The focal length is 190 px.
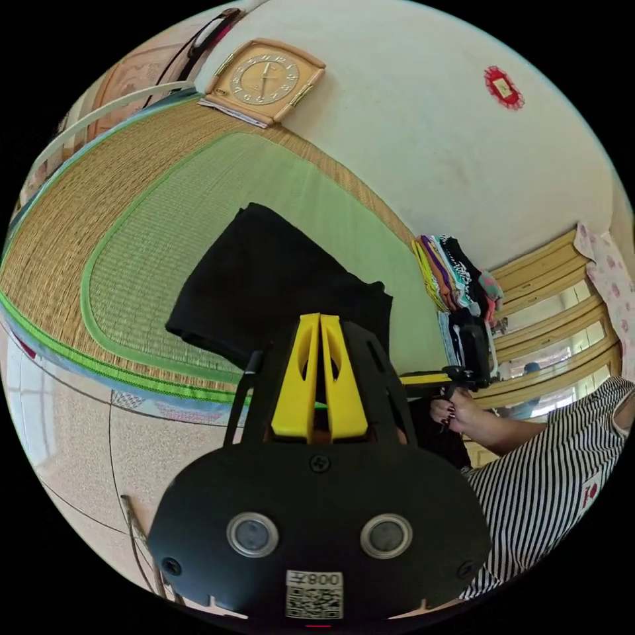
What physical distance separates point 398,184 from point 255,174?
1.029 metres

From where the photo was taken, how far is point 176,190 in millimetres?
274

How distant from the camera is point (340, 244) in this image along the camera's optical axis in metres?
0.579

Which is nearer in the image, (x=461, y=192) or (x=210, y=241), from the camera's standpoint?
(x=210, y=241)

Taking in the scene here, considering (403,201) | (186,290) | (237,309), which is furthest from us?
(403,201)

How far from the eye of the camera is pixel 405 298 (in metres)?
0.775

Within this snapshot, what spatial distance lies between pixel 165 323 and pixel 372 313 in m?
0.477

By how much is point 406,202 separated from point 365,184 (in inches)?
13.37

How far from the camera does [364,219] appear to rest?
78.6 cm

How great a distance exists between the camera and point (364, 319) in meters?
0.478

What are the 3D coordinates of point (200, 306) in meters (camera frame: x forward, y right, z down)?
(0.222, -0.161, -0.024)

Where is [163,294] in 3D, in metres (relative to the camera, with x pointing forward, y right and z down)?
(0.228, -0.244, -0.046)

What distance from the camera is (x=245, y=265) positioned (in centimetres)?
29.4

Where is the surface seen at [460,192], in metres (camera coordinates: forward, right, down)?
(0.902, 1.025, -0.957)

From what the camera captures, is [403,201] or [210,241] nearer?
[210,241]

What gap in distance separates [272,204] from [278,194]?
7.0cm

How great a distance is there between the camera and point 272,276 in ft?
1.094

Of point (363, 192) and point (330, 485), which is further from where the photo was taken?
point (363, 192)

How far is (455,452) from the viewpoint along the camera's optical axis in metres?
0.465

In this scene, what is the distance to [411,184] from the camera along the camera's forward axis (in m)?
0.959

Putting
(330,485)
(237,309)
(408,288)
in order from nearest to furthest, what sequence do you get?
1. (330,485)
2. (237,309)
3. (408,288)

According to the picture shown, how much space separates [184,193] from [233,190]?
128 mm

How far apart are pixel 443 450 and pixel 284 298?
0.715 m
